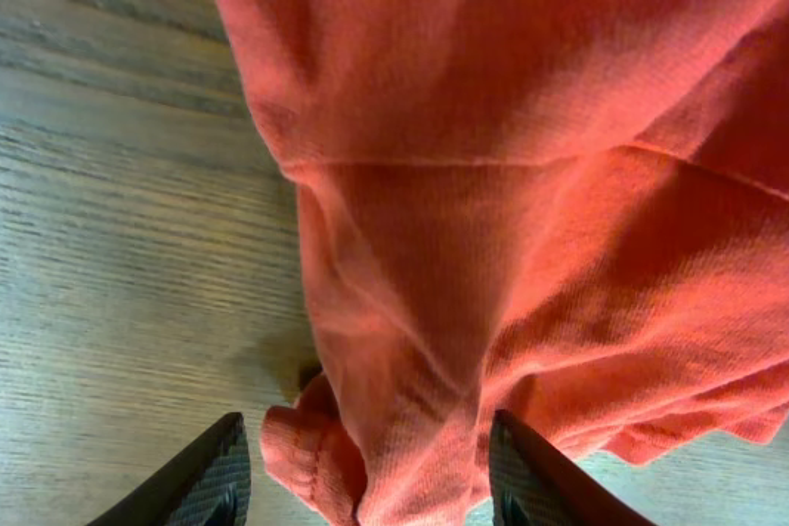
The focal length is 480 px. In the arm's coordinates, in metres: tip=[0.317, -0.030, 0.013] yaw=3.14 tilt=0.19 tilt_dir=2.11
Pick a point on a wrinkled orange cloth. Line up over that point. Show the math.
Wrinkled orange cloth: pixel (559, 160)
Where the gripper would land: (367, 437)
Error right in the picture: about 0.028 m
Error up in the picture: about 0.055 m
Picture right, in the arm's axes = (cos(yaw), sin(yaw)) = (cos(3.14), sin(3.14)) = (-1.000, 0.002)
Picture up, in the arm's axes = (-sin(yaw), cos(yaw)) = (-0.002, -1.000)
Move = error right * picture right + error up * picture up = 0.028 * (-1.000, 0.002) + 0.055 * (-0.002, -1.000) = (-0.028, -0.055) m
Target = tip + move = (0.317, -0.030) + (-0.028, -0.055) = (0.289, -0.085) m
Length of the move = sqrt((-0.028)^2 + (-0.055)^2) = 0.062 m
Lined up to begin with (within 0.02 m)? 0.062 >= 0.02, so no
